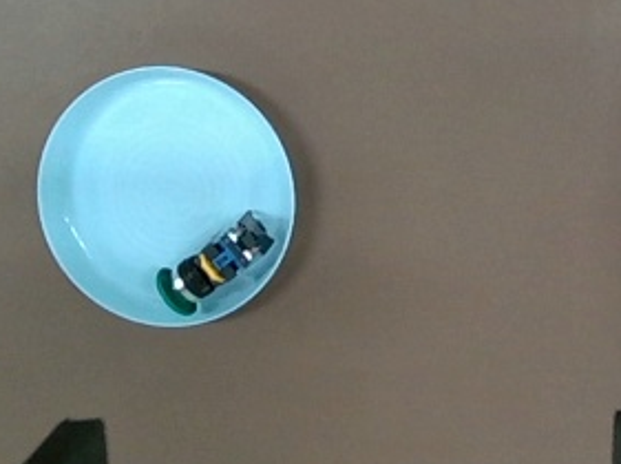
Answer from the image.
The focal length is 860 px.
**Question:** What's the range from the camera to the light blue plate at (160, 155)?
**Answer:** Approximately 0.61 metres

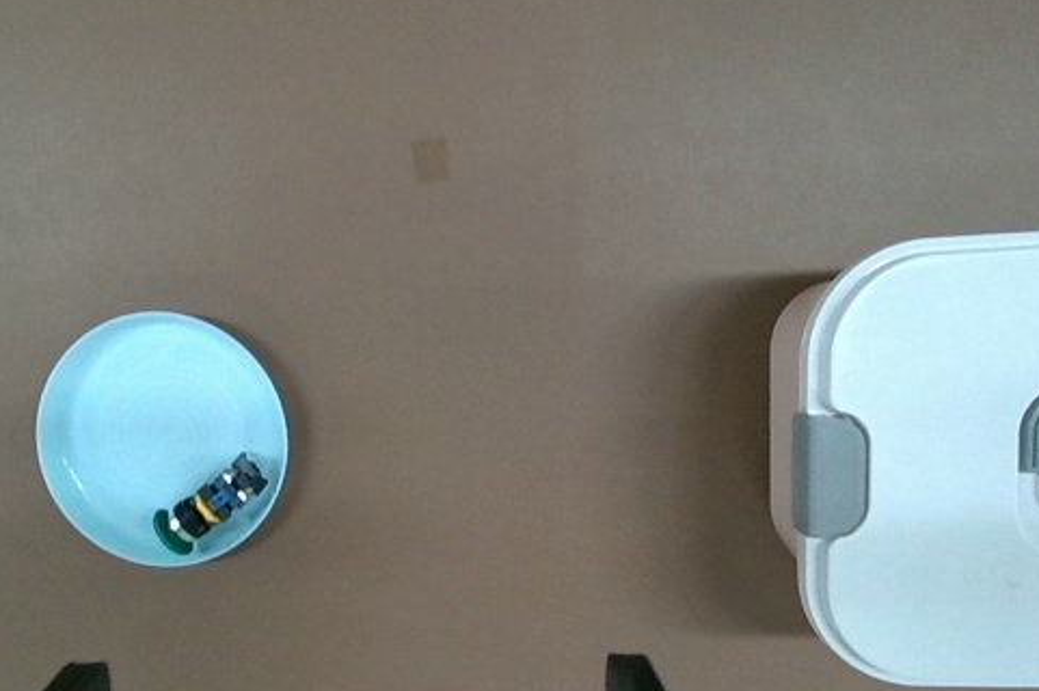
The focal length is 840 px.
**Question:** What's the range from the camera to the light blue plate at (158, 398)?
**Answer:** Approximately 0.61 metres

